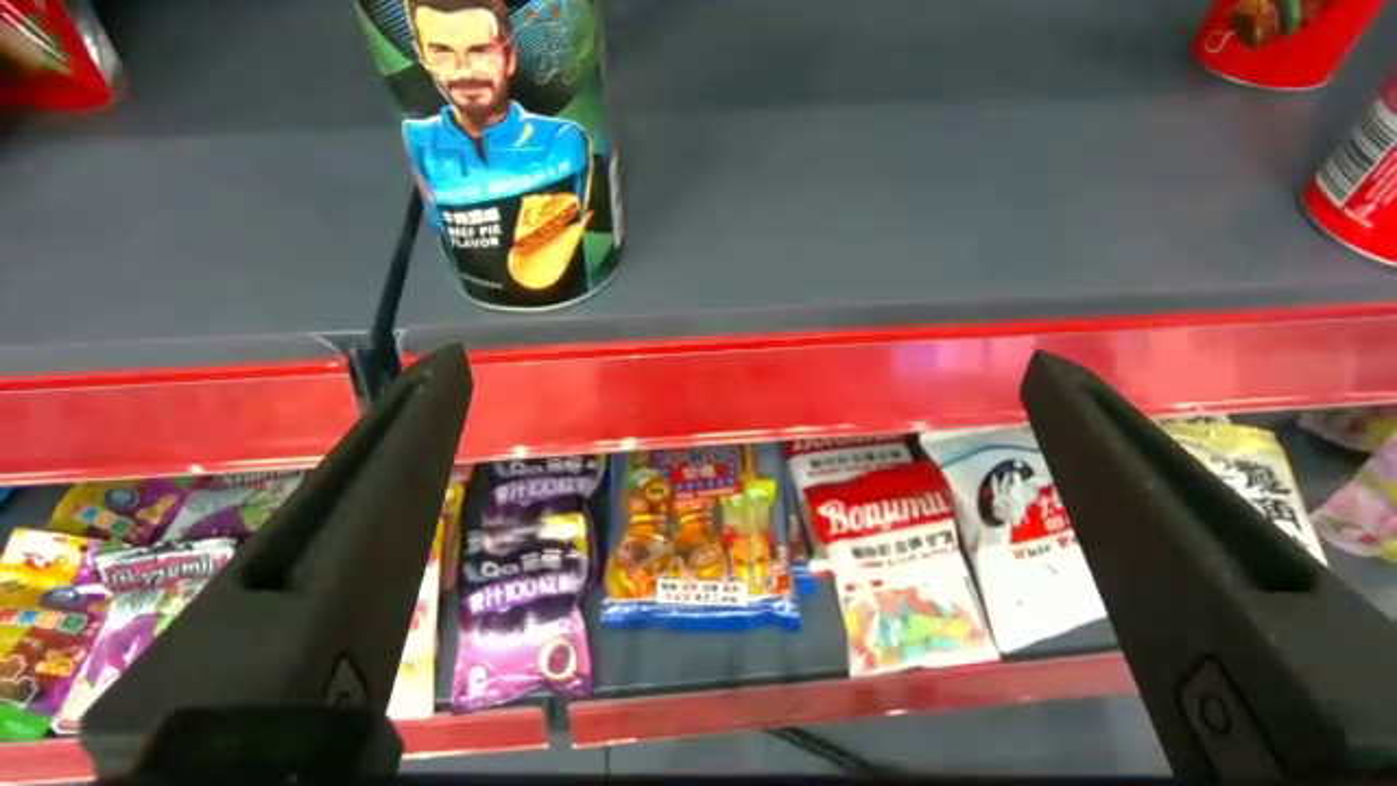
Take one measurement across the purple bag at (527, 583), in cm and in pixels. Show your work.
True span ≈ 10.3 cm
Edge pixels: (461, 579), (583, 587)
Apparent span = sqrt((583 - 461)^2 + (587 - 579)^2) = 122 px
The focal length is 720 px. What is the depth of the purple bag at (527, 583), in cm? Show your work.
Depth = focal length * true span / apparent span = 720 * 10.3 / 122 = 60.8 cm
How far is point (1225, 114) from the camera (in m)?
0.33
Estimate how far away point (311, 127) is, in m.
0.32
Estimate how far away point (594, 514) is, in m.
0.64
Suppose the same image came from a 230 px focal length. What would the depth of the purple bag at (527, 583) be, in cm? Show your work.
Depth = focal length * true span / apparent span = 230 * 10.3 / 122 = 19.4 cm
